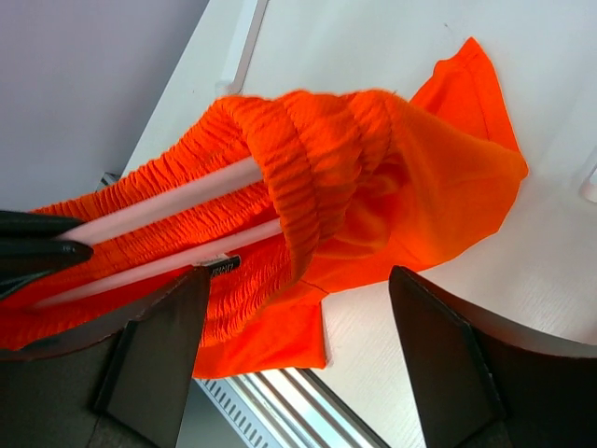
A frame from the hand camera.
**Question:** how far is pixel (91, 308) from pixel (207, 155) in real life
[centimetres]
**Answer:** 12.5 cm

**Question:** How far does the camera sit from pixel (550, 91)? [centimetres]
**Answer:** 35.6 cm

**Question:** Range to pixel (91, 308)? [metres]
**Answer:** 0.202 m

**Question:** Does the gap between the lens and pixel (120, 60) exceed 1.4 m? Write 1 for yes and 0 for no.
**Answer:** 0

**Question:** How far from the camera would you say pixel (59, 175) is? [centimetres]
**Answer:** 63.5 cm

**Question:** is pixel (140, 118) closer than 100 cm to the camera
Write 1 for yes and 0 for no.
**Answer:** 1

